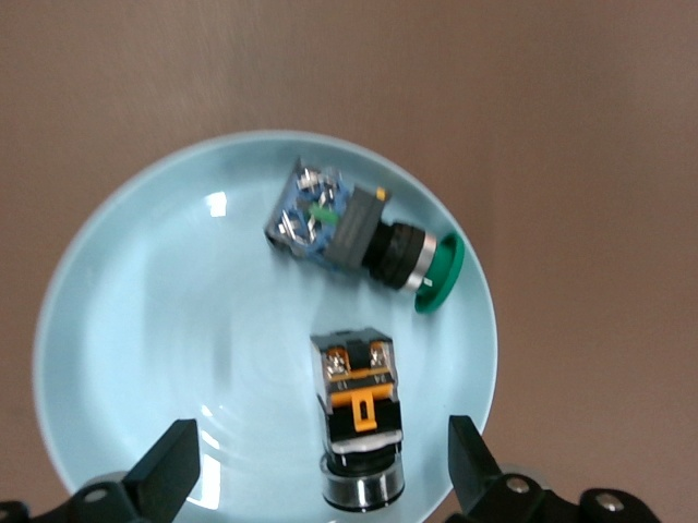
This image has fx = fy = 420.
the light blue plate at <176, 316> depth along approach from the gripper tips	17 mm
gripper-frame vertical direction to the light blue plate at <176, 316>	up
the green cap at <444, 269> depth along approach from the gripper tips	19 mm
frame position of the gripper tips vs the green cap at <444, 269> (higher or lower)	lower
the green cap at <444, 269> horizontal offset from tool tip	right: 49 mm
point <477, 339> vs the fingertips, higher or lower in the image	higher
